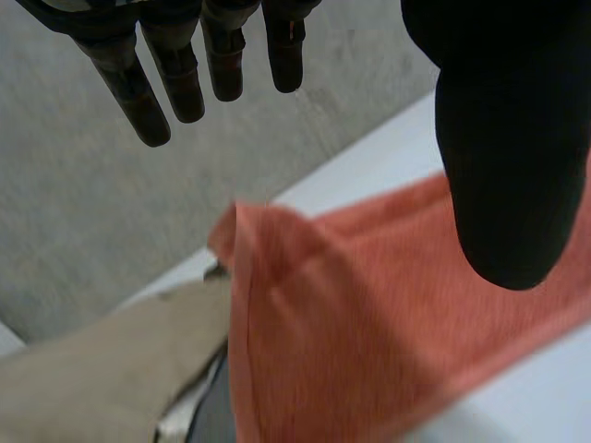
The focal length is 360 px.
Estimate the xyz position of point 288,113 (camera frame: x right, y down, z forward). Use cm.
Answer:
(-1.3, -18.8, 60.9)

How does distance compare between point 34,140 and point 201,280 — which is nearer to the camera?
point 201,280

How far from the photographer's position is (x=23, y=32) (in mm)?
468

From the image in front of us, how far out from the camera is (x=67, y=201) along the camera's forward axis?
1.714 ft

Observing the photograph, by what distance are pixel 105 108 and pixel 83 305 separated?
299 millimetres

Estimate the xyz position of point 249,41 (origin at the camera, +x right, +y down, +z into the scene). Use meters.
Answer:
(-0.073, -0.289, 0.566)

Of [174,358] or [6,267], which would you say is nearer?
[174,358]

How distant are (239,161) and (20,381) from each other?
1.353 feet

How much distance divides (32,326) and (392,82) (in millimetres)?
718

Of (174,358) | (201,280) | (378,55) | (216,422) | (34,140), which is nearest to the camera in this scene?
(216,422)

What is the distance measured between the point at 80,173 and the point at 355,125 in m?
0.452

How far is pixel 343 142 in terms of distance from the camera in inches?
25.75

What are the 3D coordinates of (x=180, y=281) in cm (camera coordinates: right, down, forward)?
(-16.8, 8.3, 52.5)

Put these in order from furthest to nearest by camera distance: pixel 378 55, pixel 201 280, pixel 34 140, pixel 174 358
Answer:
pixel 378 55
pixel 34 140
pixel 201 280
pixel 174 358

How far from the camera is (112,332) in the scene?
0.307 meters

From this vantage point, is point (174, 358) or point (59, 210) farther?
point (59, 210)

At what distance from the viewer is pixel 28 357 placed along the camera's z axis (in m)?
0.296

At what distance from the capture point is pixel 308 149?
634mm

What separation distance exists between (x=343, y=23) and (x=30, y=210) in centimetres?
56.7

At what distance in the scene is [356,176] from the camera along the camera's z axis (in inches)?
19.45

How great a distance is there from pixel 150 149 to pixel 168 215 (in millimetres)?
104

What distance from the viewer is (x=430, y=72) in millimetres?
688

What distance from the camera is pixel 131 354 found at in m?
0.267
